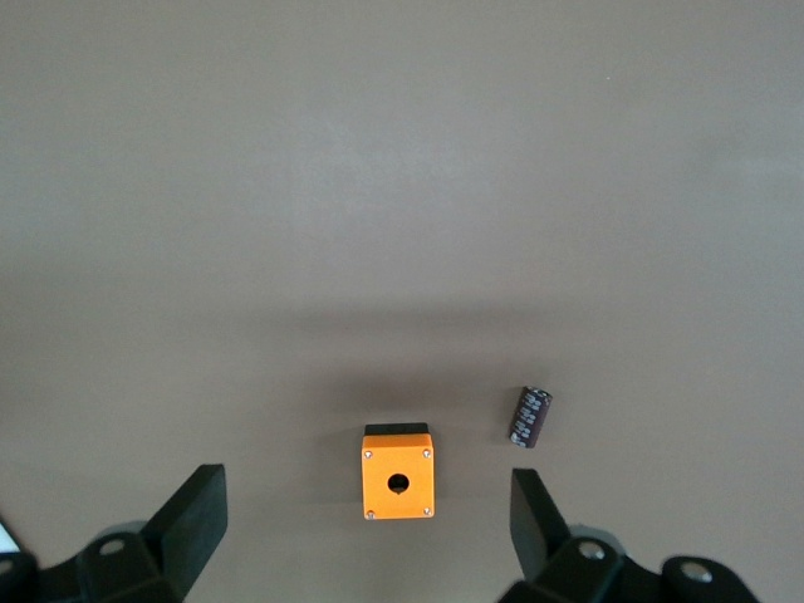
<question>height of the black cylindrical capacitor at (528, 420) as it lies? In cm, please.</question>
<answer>2.7 centimetres.</answer>
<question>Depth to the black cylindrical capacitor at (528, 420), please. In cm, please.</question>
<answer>52.6 centimetres.</answer>
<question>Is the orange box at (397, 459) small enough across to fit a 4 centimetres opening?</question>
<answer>Nope.</answer>
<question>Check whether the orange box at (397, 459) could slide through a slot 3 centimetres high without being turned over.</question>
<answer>Nope.</answer>
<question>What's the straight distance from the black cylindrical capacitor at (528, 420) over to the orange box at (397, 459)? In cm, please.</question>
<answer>14.9 centimetres.</answer>
